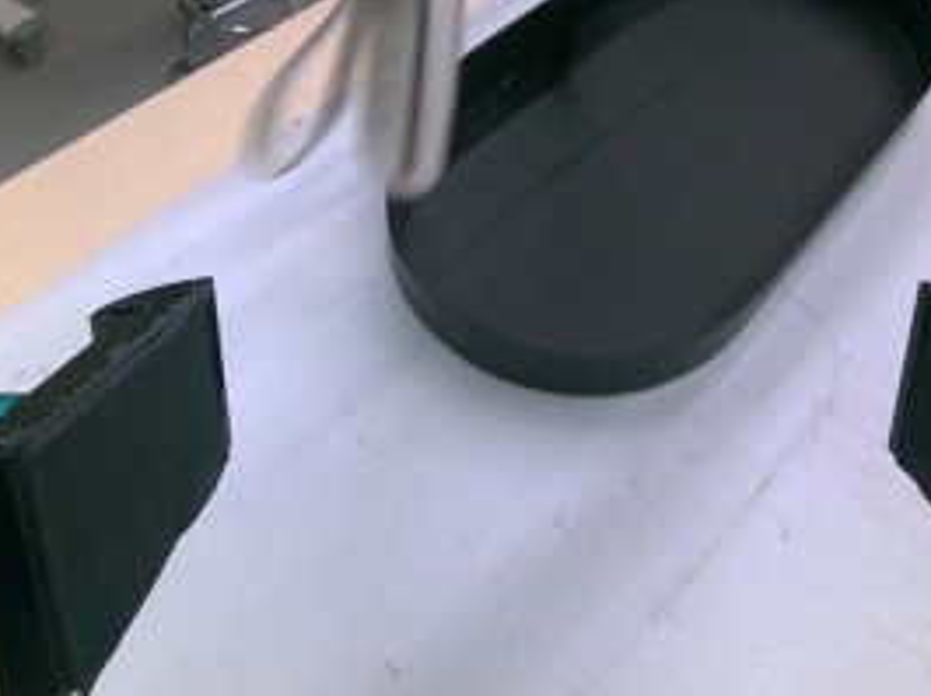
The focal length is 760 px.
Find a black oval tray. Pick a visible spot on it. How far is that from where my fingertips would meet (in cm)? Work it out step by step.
Where the fingertips would meet: pixel (548, 326), depth ≈ 11.4 cm
Black oval tray: pixel (649, 173), depth ≈ 32.2 cm
Forward = object depth − fingertip depth = 32.2 − 11.4 = 20.8 cm
Right of the fingertips ≈ 6.0 cm
Down from the fingertips ≈ -5.1 cm
Distance = √(forward² + right² + down²) = √(20.8² + 6.0² + (-5.1)²) = 22.2 cm
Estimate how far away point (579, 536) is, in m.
0.239
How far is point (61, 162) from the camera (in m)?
0.353
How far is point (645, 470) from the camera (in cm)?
25.1
